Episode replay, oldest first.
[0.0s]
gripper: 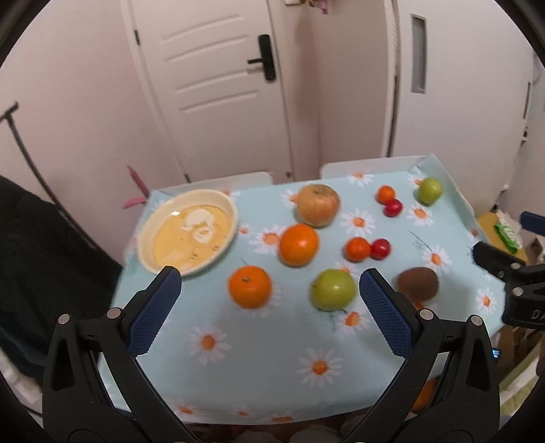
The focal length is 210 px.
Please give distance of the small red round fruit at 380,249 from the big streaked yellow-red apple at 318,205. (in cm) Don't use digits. Eleven centimetres
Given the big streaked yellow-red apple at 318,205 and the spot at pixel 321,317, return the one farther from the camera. The big streaked yellow-red apple at 318,205
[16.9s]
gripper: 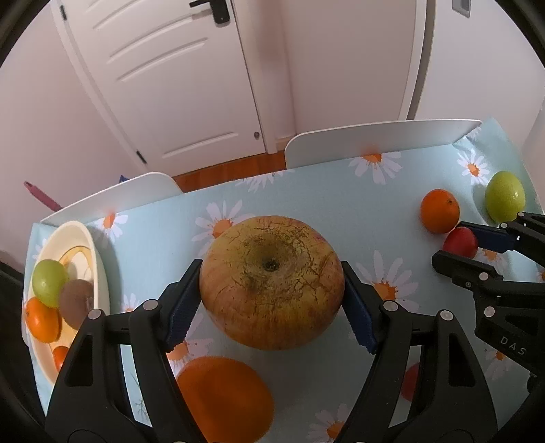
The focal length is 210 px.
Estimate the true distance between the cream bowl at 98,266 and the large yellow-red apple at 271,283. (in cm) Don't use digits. Sixteen centimetres
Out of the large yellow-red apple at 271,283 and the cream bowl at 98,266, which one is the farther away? The cream bowl
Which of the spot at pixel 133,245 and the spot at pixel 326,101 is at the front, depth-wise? The spot at pixel 133,245
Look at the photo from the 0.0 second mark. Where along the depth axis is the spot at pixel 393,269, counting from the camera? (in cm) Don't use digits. Twenty-seven centimetres
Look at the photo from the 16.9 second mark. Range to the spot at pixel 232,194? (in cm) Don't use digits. Eighteen centimetres
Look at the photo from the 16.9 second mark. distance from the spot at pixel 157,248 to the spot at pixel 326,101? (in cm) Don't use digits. Fifty-five centimetres
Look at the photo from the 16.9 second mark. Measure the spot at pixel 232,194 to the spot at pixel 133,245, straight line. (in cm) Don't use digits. Eleven centimetres
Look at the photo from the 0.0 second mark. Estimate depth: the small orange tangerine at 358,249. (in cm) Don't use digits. Twenty-eight centimetres
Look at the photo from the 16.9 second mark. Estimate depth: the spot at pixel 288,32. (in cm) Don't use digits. Fifty-eight centimetres
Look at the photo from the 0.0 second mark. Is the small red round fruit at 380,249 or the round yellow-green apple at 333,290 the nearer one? The round yellow-green apple
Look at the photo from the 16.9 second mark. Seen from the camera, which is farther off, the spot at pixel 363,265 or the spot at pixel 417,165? The spot at pixel 417,165
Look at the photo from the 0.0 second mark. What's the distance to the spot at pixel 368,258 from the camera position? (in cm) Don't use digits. Twenty-nine centimetres
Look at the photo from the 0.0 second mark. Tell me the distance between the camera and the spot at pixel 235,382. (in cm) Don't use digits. Twenty centimetres
